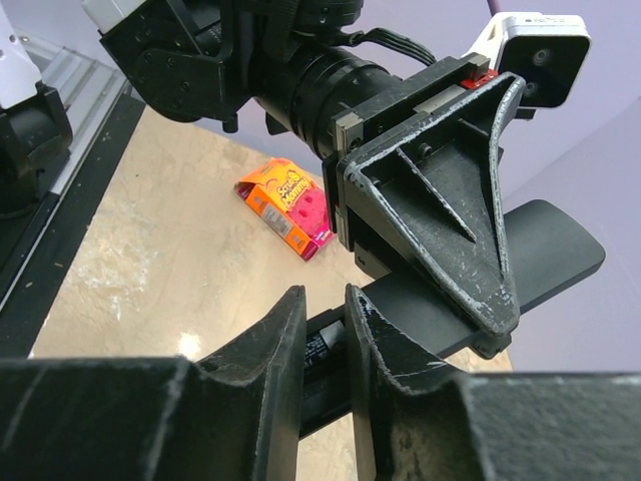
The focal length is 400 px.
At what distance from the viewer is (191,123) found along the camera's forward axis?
0.63 metres

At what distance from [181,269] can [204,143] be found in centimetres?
23.7

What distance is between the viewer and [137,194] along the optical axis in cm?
50.8

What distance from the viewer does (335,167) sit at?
6.55 inches

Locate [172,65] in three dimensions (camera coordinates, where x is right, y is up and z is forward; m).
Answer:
(-0.086, 0.100, 0.216)

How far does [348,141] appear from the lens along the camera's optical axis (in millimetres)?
155

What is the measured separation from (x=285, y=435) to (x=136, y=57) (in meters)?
0.23

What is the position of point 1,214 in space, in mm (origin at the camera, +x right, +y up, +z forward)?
(-332, 32, 395)

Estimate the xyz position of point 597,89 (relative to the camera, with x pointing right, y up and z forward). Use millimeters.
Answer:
(444, 259, 643)

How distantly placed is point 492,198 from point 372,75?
0.09 m

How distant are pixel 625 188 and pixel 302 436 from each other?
71.6 centimetres

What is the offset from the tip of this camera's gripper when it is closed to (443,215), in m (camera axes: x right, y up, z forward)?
(0.046, 0.030, 0.002)

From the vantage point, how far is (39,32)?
560 millimetres

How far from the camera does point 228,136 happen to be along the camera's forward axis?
673 millimetres

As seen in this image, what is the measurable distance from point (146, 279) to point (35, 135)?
7.20 inches

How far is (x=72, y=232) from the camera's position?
0.44 m

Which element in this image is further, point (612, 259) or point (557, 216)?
point (612, 259)

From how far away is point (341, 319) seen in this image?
144mm

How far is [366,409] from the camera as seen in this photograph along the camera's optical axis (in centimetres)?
7.2

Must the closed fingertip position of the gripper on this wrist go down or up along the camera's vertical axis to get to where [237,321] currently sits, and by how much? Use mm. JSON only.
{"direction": "down", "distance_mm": 73}

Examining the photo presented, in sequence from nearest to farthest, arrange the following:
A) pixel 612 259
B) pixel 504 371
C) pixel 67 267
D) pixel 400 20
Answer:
pixel 504 371
pixel 67 267
pixel 400 20
pixel 612 259

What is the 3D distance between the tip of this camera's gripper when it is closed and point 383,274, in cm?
3.8

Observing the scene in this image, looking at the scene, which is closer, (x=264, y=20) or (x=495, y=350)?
(x=495, y=350)

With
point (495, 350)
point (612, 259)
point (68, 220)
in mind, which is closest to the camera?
point (495, 350)

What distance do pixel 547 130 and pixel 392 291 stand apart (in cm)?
70.7

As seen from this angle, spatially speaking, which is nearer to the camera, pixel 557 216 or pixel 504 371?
pixel 504 371

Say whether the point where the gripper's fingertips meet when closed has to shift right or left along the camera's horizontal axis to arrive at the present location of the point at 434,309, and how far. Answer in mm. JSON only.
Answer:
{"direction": "right", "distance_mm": 39}
